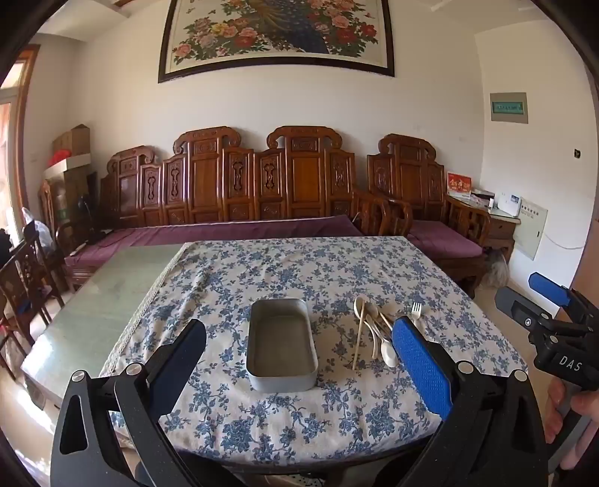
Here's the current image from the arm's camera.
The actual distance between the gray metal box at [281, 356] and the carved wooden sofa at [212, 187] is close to fifty-four inches.
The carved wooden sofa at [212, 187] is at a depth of fifty-eight inches.
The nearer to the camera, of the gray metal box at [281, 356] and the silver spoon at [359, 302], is the gray metal box.
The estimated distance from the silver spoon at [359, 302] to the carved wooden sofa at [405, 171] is fifty-six inches.
